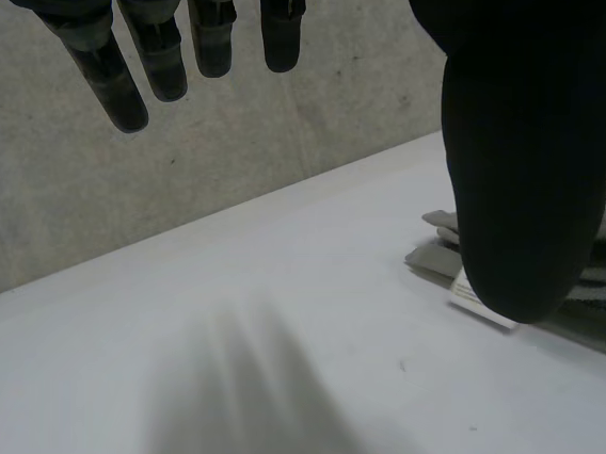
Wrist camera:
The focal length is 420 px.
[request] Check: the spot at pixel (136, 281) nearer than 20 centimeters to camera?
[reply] Nope
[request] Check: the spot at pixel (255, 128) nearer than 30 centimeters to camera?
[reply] Nope
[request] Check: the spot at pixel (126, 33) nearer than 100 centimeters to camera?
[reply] Yep
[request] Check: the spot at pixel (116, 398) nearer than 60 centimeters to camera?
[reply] Yep
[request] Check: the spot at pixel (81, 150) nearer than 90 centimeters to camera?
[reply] Yep
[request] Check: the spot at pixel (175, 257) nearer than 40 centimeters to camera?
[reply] Nope
